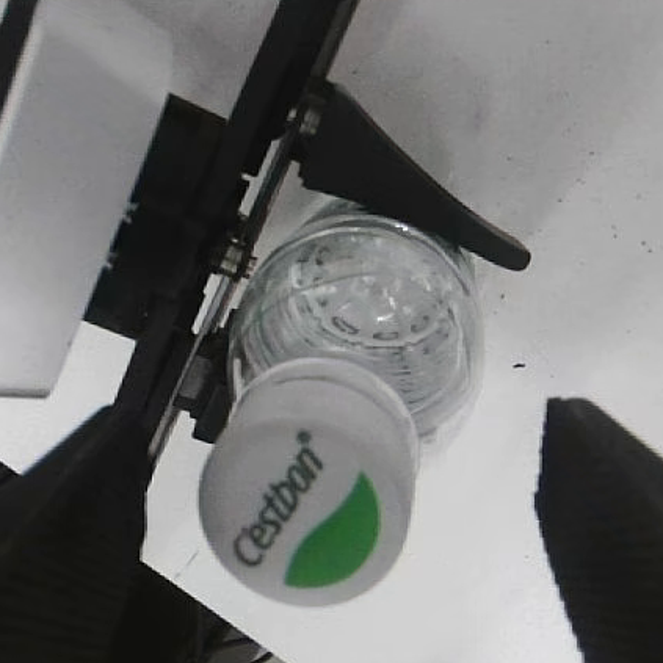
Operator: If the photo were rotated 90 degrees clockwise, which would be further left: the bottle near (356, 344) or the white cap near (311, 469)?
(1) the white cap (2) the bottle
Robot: (1)
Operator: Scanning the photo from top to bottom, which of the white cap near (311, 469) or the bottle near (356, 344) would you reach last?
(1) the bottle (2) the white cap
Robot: (2)
